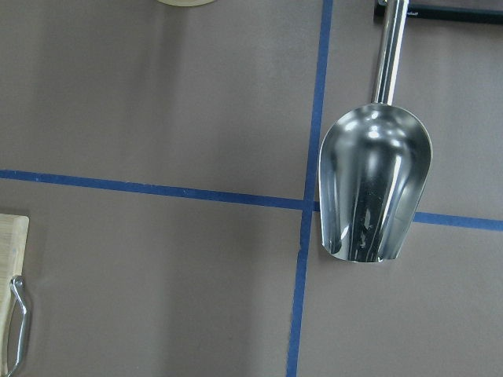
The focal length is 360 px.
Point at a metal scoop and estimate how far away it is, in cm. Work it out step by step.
Pixel: (374, 161)
Edges: (338, 120), (430, 144)
Apparent size = √((430 − 338)² + (144 − 120)²) = 95 px
Physical size ≈ 8.1 cm
Distance = focal length × physical size / apparent size = 360 × 8.1 / 95 = 30.7 cm
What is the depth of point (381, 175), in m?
0.329
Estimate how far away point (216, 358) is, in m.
0.358
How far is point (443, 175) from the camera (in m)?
0.356
